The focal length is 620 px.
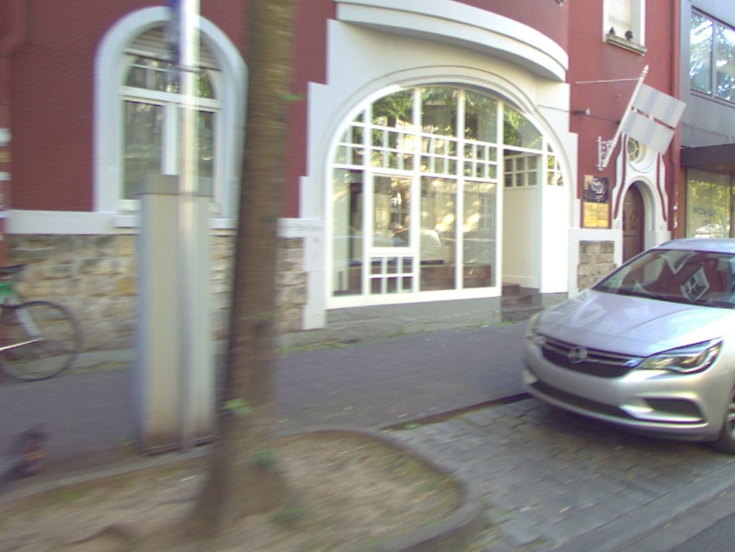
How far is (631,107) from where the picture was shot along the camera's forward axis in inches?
398

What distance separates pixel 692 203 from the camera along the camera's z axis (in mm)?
12940

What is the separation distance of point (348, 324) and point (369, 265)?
0.77 m

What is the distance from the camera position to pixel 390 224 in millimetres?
9633

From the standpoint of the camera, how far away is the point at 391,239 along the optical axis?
895cm

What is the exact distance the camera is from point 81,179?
6218 mm

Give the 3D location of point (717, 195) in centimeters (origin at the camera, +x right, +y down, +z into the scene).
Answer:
(810, -177, 1350)

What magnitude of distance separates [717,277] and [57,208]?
6810 millimetres

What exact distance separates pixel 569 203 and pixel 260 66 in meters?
8.46

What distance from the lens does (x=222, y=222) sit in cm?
694

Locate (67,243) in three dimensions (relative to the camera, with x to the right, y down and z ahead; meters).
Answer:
(-2.78, -0.31, 6.14)

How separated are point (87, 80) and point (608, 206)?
8.52m

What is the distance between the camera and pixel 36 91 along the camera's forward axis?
5.96m

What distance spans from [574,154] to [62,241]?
7.83m

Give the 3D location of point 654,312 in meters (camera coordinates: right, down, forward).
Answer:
(2.12, 0.27, 4.40)

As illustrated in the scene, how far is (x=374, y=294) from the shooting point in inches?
323

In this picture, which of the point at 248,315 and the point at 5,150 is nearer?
the point at 5,150

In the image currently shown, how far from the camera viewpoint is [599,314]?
4.62 m

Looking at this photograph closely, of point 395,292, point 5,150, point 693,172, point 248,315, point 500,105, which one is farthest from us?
point 693,172

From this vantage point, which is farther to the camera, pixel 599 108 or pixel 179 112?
pixel 599 108

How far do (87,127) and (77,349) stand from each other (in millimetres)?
2019

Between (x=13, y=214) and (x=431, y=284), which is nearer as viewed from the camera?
(x=13, y=214)

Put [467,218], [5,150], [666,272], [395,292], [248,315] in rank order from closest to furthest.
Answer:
[5,150] → [666,272] → [248,315] → [395,292] → [467,218]
